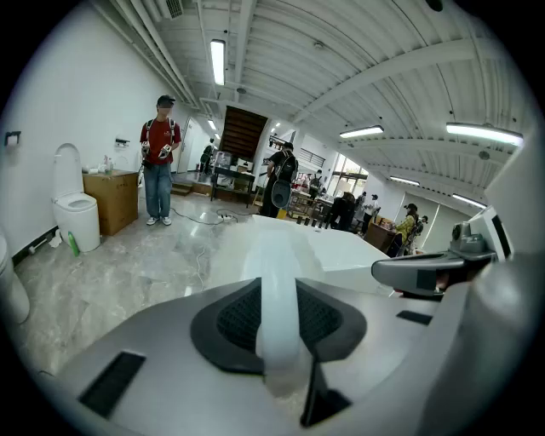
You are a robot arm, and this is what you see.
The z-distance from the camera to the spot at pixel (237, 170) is 3.83 meters.
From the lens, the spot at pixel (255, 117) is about 3.40 meters away.
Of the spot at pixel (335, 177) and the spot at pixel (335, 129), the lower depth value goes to the spot at pixel (335, 129).
